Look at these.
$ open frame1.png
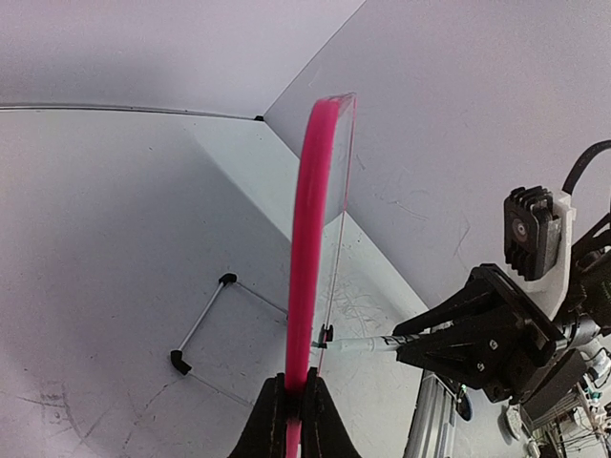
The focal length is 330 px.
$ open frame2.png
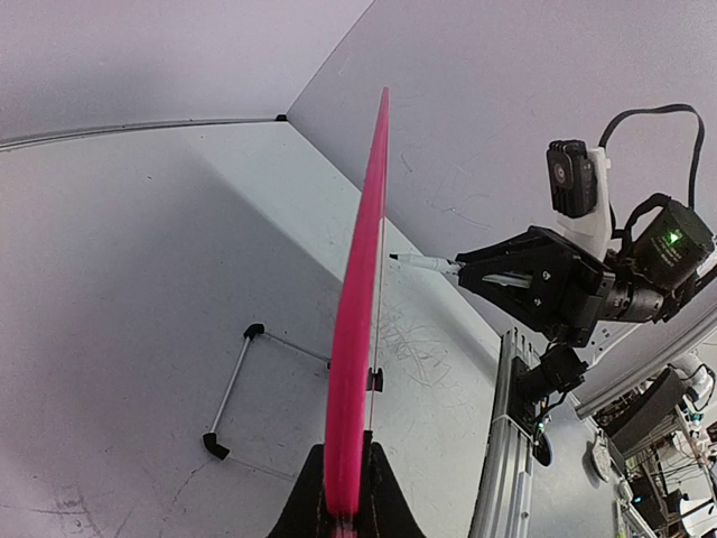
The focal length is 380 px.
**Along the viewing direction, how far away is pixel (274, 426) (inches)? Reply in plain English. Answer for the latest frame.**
From where the picture was taken, pixel (274, 426) is about 13.4 inches away.

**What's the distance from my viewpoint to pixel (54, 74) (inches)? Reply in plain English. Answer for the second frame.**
Measured from the camera, pixel (54, 74) is 13.3 inches away.

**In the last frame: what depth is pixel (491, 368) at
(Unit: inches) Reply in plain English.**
Relative to the camera, pixel (491, 368) sits at a depth of 27.3 inches.

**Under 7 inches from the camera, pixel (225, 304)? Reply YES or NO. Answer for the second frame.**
NO.

